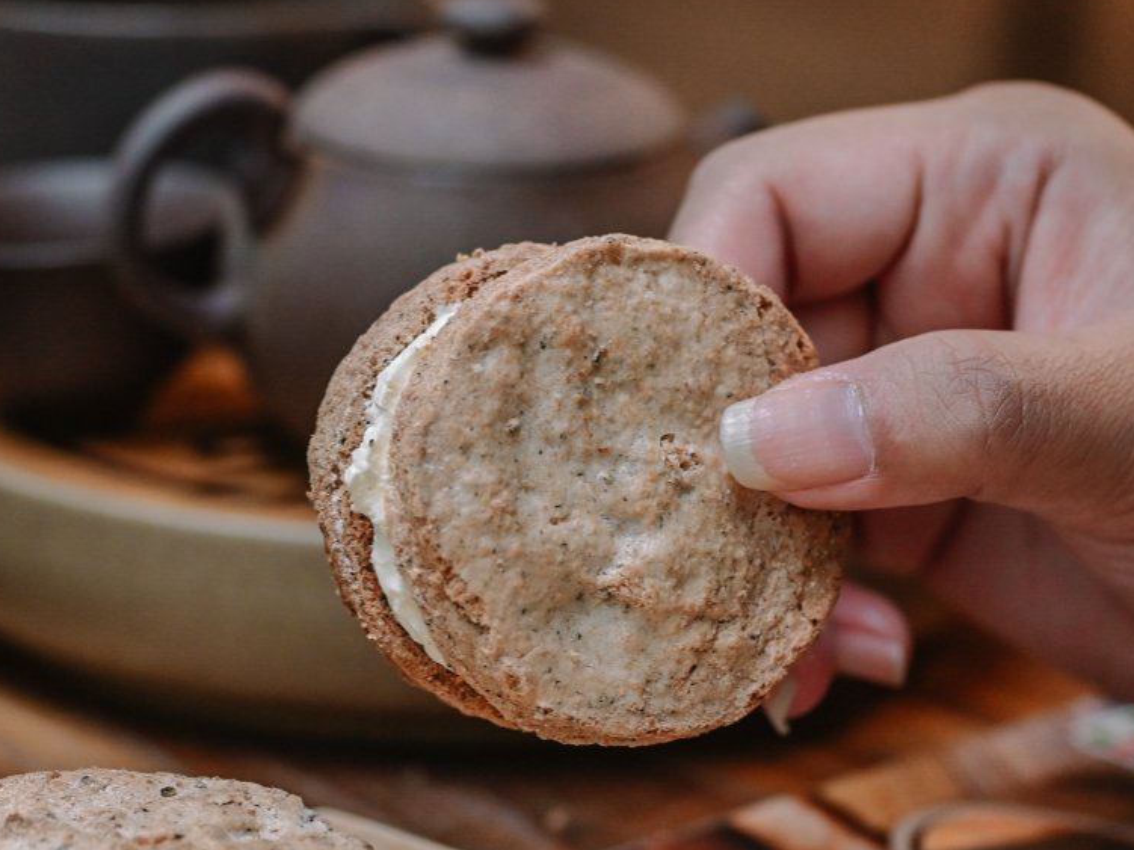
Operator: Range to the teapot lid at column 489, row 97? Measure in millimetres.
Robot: It's about 561 millimetres away.
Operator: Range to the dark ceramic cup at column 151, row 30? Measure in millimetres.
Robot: It's about 626 millimetres away.
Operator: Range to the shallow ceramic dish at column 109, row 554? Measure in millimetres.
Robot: It's about 535 millimetres away.
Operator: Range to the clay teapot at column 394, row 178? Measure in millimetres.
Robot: It's about 556 millimetres away.
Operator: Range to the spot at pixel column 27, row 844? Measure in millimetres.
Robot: It's about 433 millimetres away.
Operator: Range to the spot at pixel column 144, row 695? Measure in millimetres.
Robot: It's about 553 millimetres away.
